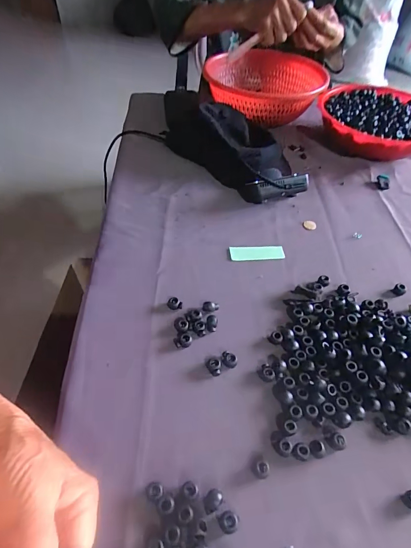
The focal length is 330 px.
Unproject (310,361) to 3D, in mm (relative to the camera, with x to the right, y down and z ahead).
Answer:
(117, 97, 366)

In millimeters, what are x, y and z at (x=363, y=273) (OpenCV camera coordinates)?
(222, -1, 462)

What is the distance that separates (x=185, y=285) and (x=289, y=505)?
0.841ft

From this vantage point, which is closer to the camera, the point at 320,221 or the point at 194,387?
the point at 194,387

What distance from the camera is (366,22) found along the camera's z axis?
5.423 ft

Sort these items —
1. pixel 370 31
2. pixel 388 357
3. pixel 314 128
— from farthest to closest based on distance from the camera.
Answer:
1. pixel 370 31
2. pixel 314 128
3. pixel 388 357

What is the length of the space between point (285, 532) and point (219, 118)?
2.000 feet

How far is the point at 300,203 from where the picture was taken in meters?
0.552

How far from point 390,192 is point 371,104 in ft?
0.639

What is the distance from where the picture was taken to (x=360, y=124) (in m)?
0.607

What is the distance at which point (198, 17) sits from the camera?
1.992 feet

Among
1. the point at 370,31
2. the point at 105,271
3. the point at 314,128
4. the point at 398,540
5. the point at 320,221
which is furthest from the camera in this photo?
the point at 370,31

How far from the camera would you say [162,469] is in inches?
11.89

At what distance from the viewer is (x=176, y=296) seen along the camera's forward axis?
420 millimetres

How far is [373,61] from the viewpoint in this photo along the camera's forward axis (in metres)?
1.856

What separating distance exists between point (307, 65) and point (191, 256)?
1.995 ft

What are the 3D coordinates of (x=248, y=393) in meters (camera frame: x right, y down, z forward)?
(0.046, 0.127, 0.351)

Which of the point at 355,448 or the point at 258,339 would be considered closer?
the point at 355,448

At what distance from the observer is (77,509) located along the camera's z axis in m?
0.232

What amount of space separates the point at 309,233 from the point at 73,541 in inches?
17.84

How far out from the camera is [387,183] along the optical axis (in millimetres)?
588

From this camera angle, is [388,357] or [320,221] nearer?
[388,357]

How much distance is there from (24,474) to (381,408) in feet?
1.056
